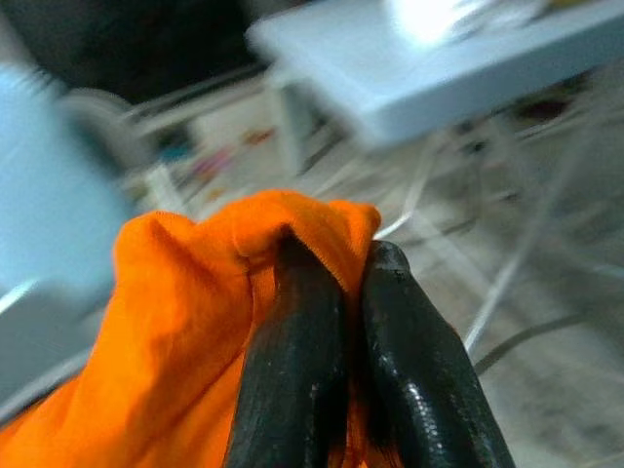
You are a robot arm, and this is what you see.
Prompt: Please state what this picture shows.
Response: A pair of black gripper fingers pinches a bright orange cloth, with a pale table and a cluttered floor blurred in the background.

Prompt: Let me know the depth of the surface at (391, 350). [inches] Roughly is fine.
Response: Approximately 2 in

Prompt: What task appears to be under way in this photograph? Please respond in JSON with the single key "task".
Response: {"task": "gripping and holding up an orange cloth"}

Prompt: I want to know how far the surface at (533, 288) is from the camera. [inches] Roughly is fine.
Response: Approximately 39 in

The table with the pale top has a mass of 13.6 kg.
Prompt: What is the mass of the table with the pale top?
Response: 13.6 kg

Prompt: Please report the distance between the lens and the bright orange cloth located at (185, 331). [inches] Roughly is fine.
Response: Approximately 3 in

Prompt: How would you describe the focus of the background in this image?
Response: Heavily blurred

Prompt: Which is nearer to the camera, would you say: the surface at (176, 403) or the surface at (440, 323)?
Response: The surface at (440, 323)

